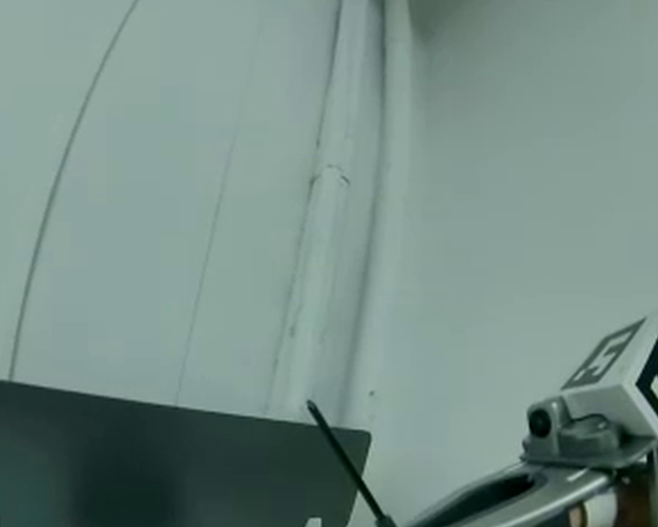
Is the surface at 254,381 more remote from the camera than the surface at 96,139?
yes
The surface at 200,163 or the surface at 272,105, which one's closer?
The surface at 200,163 is in front.
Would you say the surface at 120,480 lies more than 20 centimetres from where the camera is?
yes
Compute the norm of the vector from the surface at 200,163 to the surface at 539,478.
Somewhere around 72.2 centimetres.
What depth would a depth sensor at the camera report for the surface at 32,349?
The surface at 32,349 sits about 40.7 centimetres away.
